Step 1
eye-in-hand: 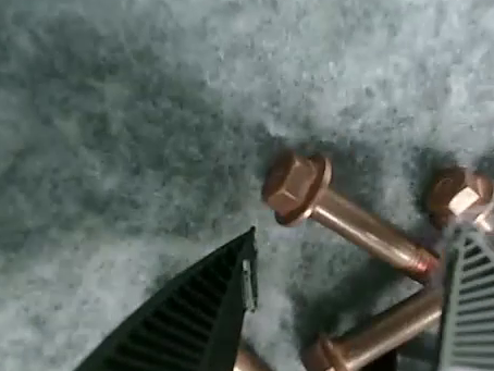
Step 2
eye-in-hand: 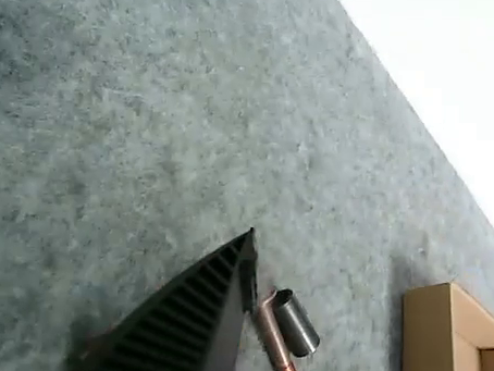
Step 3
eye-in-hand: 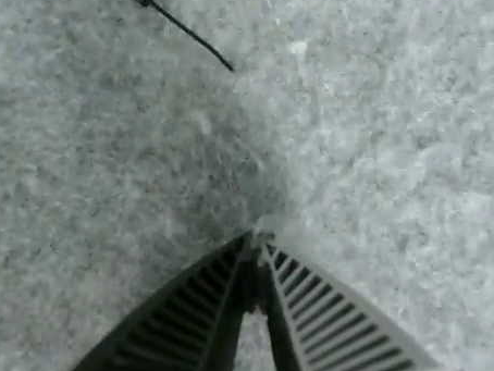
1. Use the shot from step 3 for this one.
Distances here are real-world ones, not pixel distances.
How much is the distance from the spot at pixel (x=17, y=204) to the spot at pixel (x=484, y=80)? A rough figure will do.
0.13 m.
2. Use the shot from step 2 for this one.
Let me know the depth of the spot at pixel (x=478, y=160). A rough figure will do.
0.53 m.
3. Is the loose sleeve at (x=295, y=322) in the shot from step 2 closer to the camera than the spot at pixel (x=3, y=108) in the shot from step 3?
Nope.
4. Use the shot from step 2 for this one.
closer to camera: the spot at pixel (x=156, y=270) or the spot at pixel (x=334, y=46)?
The spot at pixel (x=156, y=270).
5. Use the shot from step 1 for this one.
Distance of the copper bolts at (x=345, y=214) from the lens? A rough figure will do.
0.12 m.
